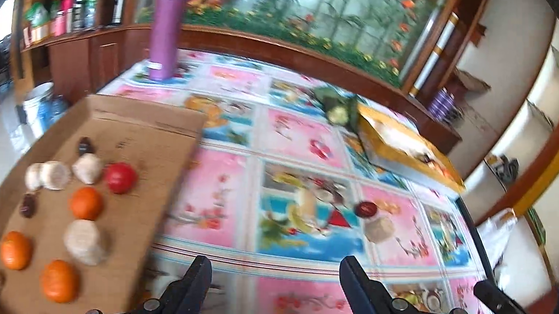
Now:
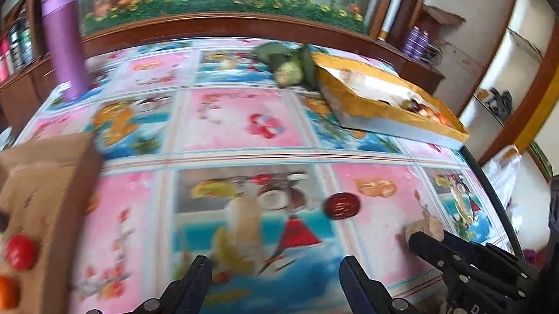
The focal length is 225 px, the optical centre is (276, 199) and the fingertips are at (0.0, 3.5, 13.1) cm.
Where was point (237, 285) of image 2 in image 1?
[300, 237]
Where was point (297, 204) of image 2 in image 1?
[338, 202]
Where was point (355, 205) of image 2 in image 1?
[373, 212]
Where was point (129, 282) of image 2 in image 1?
[227, 221]
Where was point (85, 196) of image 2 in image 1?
[188, 157]
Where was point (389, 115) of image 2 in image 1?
[405, 162]
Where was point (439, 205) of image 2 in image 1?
[429, 230]
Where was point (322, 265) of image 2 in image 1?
[351, 240]
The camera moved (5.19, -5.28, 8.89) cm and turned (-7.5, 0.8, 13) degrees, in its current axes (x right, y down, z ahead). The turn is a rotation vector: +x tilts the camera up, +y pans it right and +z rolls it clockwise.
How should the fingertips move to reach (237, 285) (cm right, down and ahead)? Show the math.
Match in image 1: (300, 237)
Lens distortion: small
Corrected for the turn = (300, 237) rotated by (7.5, -0.8, -13) degrees = (301, 202)
Parallax in y = 202 - 285 = -83 px
Pixels from centre = 202 - 199 = 3 px
Depth = (focal length * move down - pixels from centre * move ahead) / parallax = (225 * (-5.28) - 3 * 8.89) / (-83) = (-1188 - 26.67) / (-83) = -1214.67 / (-83) = 14.6 cm
Right of the camera ≈ -2.7 cm
Down from the camera ≈ 6.0 cm
From the fingertips = (right, down, depth) - fingertips = (-2.7, 6.0, 14.6) - (0.0, 3.5, 13.1) = (-2.7, 2.5, 1.5) cm
Between the fingers? no
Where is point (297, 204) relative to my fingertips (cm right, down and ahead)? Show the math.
Match in image 1: (338, 202)
Lens distortion: small
Corrected for the turn = (338, 202) rotated by (7.5, -0.8, -13) degrees = (331, 159)
Parallax in y = 159 - 204 = -45 px
Pixels from centre = 159 - 199 = -40 px
Depth = (focal length * move down - pixels from centre * move ahead) / parallax = (225 * (-5.28) - (-40) * 8.89) / (-45) = (-1188 - (-355.6)) / (-45) = -832.4 / (-45) = 18.5 cm
Right of the camera = (x - centre x) * depth / focal length = (297 - 276) * 18.5 / 225 = 1.7 cm
Down from the camera = (y - centre y) * depth / focal length = (204 - 199) * 18.5 / 225 = 0.4 cm
From the fingertips = (right, down, depth) - fingertips = (1.7, 0.4, 18.5) - (0.0, 3.5, 13.1) = (1.7, -3.1, 5.4) cm
Between the fingers? no
